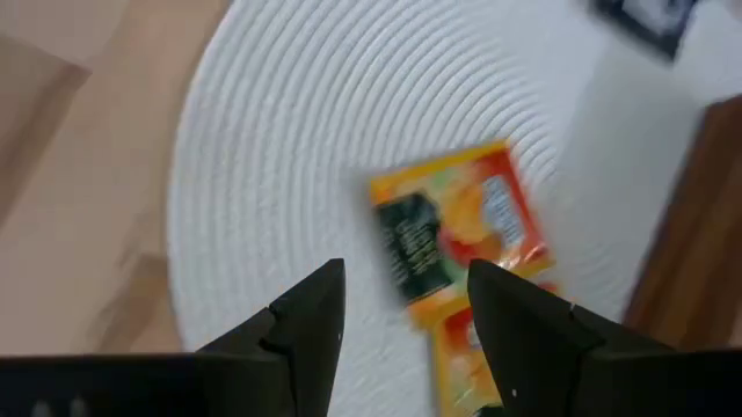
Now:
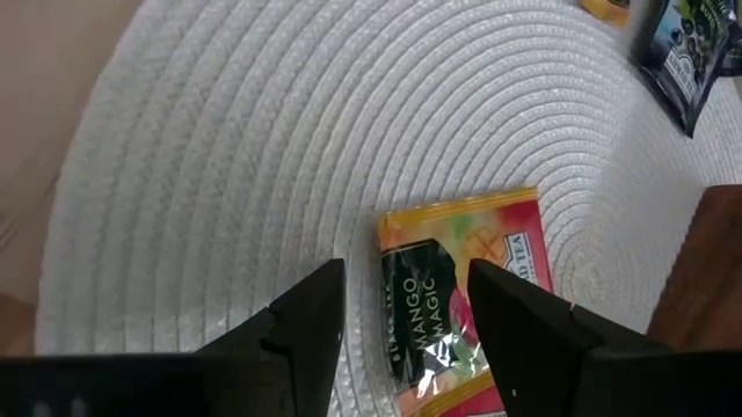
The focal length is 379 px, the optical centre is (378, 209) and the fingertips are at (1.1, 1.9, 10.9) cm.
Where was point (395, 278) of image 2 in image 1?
[390, 224]
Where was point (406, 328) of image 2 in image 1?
[403, 259]
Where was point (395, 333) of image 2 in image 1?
[395, 264]
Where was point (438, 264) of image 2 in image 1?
[424, 210]
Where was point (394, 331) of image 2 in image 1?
[394, 263]
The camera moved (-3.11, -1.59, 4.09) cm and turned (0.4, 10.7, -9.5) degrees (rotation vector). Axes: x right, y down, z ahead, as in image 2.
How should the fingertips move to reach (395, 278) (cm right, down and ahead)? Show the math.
Same point in image 1: (390, 224)
Lens distortion: small
Without the rotation = (390, 224) rotated by (-0.4, -10.7, 9.5) degrees = (316, 223)
Disparity in x = 316 − 395 = -79 px
Pixels from centre = 316 − 378 = -62 px
Depth = (focal length × move right − pixels from centre × move ahead) / disparity = (379 × (-3.11) − (-62) × 4.09) / (-79) = (-1178.69 − (-253.58)) / (-79) = -925.11 / (-79) = 11.7 cm
Right of the camera = (x − centre x) × depth / focal length = (395 − 378) × 11.7 / 379 = 0.5 cm
Down from the camera = (y − centre y) × depth / focal length = (278 − 209) × 11.7 / 379 = 2.1 cm
From the fingertips = (right, down, depth) − fingertips = (0.5, 2.1, 11.7) − (1.1, 1.9, 10.9) = (-0.6, 0.2, 0.8) cm
Between the fingers? maybe
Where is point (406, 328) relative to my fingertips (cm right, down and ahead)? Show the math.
Same point in image 1: (403, 259)
Lens distortion: small
Without the rotation = (403, 259) rotated by (-0.4, -10.7, 9.5) degrees = (323, 260)
Disparity in x = 323 − 406 = -83 px
Pixels from centre = 323 − 378 = -55 px
Depth = (focal length × move right − pixels from centre × move ahead) / disparity = (379 × (-3.11) − (-55) × 4.09) / (-83) = (-1178.69 − (-224.95)) / (-83) = -953.74 / (-83) = 11.5 cm
Right of the camera = (x − centre x) × depth / focal length = (406 − 378) × 11.5 / 379 = 0.8 cm
Down from the camera = (y − centre y) × depth / focal length = (328 − 209) × 11.5 / 379 = 3.6 cm
From the fingertips = (right, down, depth) − fingertips = (0.8, 3.6, 11.5) − (1.1, 1.9, 10.9) = (-0.3, 1.7, 0.6) cm
Between the fingers? no
